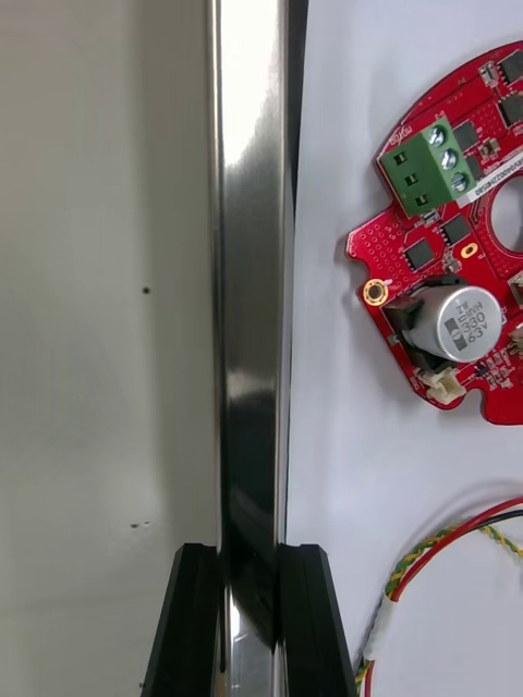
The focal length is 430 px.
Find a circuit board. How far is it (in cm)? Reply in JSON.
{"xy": [436, 251], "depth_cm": 11.5}
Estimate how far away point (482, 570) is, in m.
0.151
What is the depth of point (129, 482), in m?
0.115
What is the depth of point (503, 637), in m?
0.168
